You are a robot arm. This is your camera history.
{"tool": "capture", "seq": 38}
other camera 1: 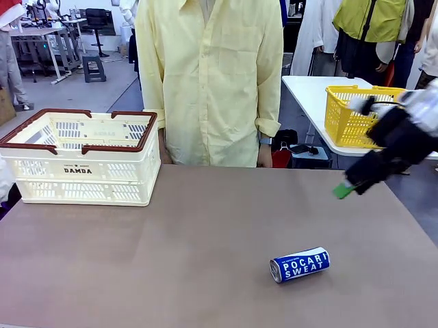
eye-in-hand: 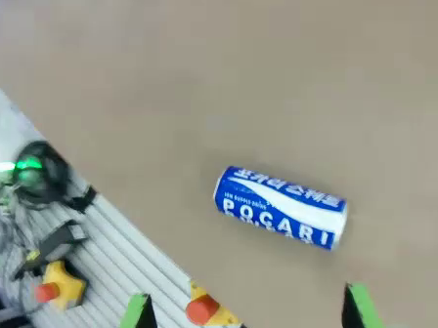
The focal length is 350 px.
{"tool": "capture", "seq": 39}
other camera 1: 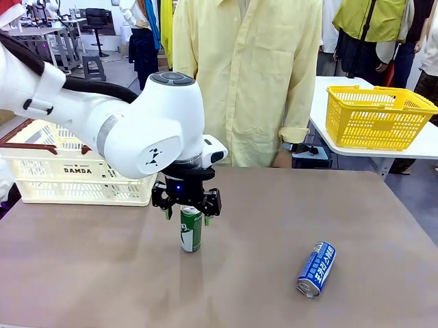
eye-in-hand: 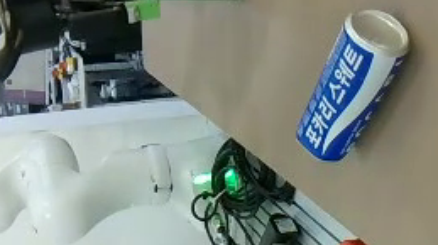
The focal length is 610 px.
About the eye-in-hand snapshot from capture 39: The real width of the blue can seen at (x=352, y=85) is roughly 5.2cm.
